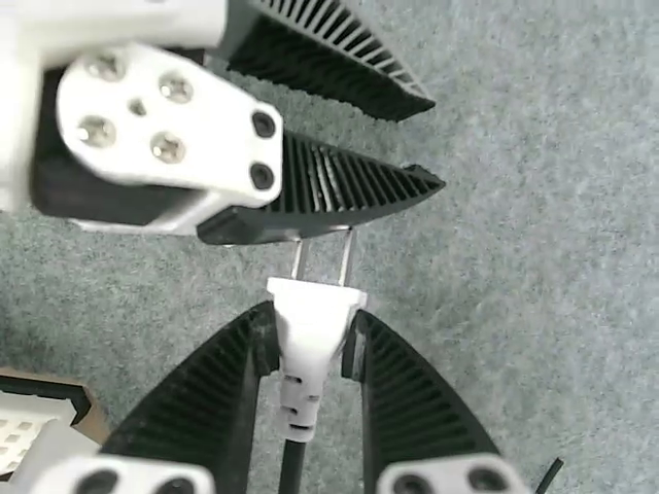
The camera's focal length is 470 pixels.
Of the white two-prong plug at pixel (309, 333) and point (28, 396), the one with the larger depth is point (28, 396).
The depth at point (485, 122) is 259 millimeters.
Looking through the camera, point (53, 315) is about 235 millimeters away.
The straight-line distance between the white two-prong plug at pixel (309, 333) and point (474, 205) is 174 millimeters.
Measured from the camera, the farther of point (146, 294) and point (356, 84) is point (146, 294).
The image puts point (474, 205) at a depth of 270 millimeters.
